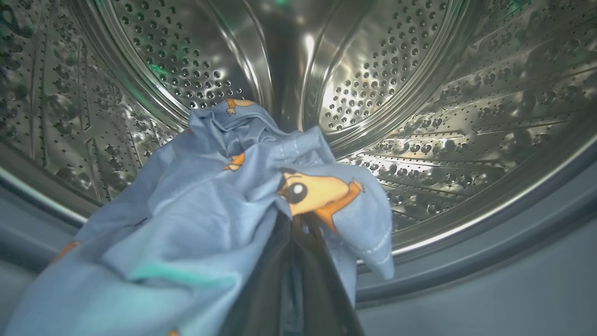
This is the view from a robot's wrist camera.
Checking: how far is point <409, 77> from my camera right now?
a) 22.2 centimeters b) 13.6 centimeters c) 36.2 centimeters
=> c
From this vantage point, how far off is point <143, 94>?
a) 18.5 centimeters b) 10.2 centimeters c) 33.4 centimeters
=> c
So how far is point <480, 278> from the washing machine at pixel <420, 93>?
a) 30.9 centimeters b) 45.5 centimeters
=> a
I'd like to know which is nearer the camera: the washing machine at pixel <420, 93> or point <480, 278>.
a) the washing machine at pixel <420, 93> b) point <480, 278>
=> b
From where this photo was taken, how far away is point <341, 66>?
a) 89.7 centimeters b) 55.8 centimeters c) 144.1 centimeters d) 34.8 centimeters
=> d
